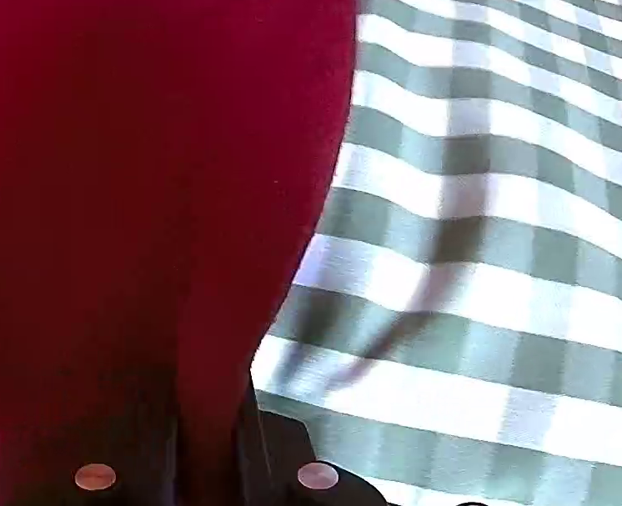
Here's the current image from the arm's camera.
**Give me the range from the camera to the spot at (116, 118).**
15.8 centimetres.

**Give me the range from the camera to the spot at (395, 185).**
14.7 centimetres.

**Give me the range from the camera to the spot at (303, 16).**
16.7 centimetres.

**Give me the range from the camera to the spot at (384, 180).**
14.8 centimetres.

